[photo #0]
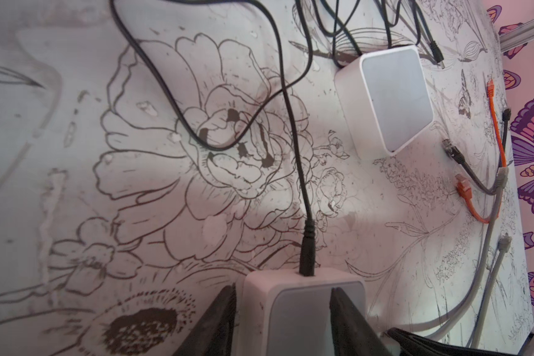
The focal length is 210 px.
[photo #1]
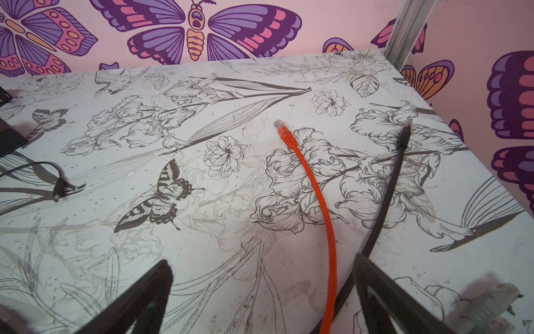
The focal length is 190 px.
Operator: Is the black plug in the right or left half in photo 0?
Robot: right
